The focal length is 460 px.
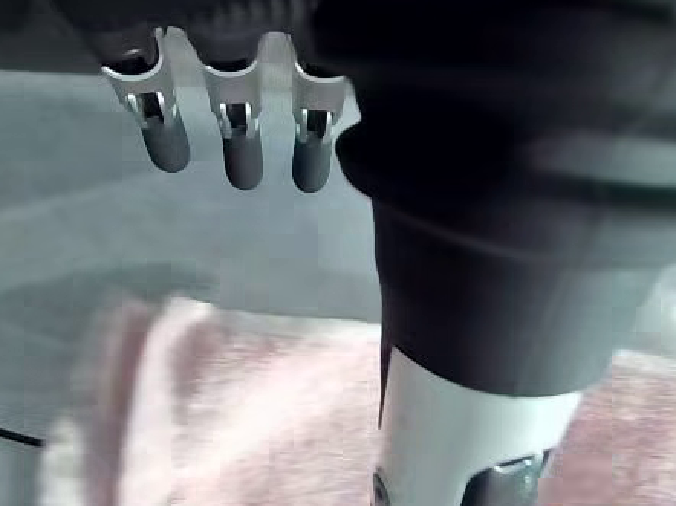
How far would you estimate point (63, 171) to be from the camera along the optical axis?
23.7 centimetres

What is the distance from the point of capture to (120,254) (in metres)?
0.231

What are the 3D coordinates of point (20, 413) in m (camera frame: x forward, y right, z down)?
(0.220, -0.151, 0.076)

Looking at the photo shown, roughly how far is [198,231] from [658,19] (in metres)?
0.213

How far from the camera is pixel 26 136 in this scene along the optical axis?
0.242 metres

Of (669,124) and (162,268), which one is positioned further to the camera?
(162,268)

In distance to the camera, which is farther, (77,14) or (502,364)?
(77,14)

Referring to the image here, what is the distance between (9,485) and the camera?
0.704 feet

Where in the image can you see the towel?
(288, 479)

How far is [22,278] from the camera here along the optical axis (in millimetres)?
230

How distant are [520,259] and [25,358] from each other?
0.824 ft

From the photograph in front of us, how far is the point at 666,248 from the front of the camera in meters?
0.049

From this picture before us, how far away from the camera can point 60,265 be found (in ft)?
0.754

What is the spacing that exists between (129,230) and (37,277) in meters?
0.051

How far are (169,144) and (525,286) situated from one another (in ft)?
0.611

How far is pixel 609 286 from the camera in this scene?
0.162ft

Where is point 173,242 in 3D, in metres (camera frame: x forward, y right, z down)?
(0.231, -0.083, -0.006)

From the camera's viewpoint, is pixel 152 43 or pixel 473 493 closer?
pixel 473 493
